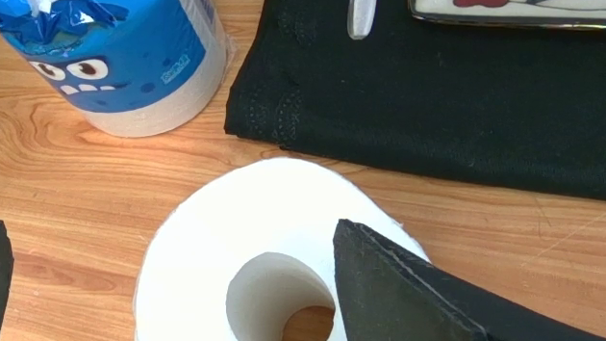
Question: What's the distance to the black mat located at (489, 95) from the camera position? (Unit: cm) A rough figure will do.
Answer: 35cm

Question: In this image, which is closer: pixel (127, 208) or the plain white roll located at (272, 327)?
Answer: The plain white roll located at (272, 327)

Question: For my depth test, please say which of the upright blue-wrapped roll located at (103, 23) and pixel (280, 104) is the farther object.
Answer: Pixel (280, 104)

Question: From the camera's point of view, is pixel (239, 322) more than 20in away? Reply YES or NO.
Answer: NO

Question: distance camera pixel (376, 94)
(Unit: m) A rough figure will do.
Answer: 0.35m

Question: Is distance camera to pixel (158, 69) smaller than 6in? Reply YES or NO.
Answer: NO

